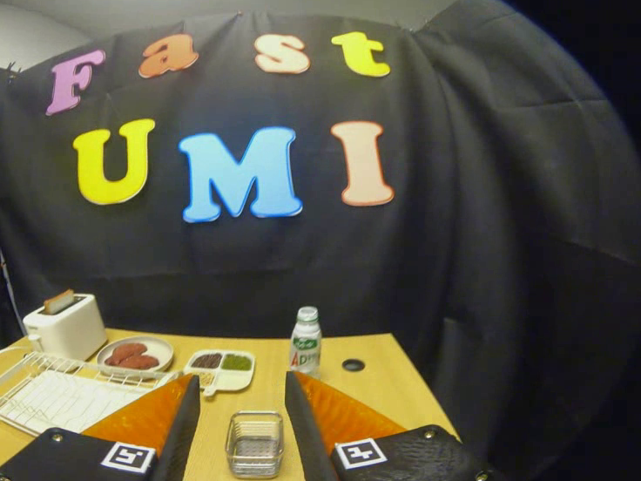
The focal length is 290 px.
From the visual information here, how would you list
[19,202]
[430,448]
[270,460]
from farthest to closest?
1. [19,202]
2. [270,460]
3. [430,448]

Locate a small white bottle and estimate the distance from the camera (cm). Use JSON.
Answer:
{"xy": [305, 341], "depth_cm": 48.5}

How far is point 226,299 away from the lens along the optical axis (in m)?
0.787

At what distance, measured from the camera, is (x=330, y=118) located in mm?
793

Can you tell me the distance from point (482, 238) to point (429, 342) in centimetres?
43.4

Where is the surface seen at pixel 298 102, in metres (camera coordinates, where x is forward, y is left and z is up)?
(0.770, 0.038, 0.477)

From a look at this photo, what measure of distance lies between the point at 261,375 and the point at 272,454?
0.844ft

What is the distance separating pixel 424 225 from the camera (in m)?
0.865

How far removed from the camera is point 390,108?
82.3 centimetres

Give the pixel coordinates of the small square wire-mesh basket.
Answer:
(254, 443)

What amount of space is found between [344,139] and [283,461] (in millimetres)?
882

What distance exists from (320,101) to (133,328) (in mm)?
1021

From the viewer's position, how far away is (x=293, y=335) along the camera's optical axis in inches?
19.57

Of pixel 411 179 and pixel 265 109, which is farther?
pixel 411 179

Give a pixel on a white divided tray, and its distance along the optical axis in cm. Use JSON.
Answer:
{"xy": [224, 367], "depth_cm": 54.2}

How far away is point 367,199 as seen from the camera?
83.5cm

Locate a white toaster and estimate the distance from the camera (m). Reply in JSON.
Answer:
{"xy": [64, 326], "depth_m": 0.413}

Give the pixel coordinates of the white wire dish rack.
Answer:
[54, 393]

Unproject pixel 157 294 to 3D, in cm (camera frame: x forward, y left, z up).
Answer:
(74.4, 48.6, -18.6)

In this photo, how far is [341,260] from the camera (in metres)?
0.840

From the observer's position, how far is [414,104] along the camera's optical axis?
32.40 inches

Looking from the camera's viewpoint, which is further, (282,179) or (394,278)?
(394,278)
